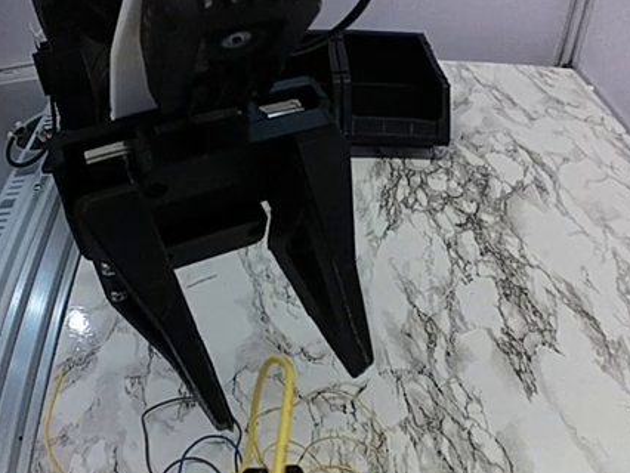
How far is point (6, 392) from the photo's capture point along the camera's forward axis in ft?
1.14

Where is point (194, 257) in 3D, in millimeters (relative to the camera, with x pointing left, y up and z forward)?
(49, -9, 204)

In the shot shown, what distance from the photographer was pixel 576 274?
1.505 feet

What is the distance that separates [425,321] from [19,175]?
0.48 m

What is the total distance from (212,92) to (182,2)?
0.04 m

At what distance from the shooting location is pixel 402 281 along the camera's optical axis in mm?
446

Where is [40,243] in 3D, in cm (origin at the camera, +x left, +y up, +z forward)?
(27.5, -0.7, 46.2)

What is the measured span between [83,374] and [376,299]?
0.25m

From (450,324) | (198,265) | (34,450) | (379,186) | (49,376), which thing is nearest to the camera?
(34,450)

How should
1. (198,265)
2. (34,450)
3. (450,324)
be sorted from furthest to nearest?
(198,265) → (450,324) → (34,450)

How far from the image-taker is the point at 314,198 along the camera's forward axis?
6.49 inches

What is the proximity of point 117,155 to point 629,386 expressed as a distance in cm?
42.9

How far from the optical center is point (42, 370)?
0.37 metres

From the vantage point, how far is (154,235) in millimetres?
145

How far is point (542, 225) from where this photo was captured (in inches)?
19.78

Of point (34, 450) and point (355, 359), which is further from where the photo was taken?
point (34, 450)

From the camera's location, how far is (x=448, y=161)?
56.9cm

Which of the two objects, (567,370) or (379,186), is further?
(379,186)

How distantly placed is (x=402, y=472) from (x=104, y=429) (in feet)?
0.71

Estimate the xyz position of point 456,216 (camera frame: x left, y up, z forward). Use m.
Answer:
(-0.144, 0.020, 0.506)

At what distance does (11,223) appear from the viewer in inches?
18.85

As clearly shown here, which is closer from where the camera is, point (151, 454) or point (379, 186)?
point (151, 454)

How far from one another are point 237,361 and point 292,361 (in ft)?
0.14
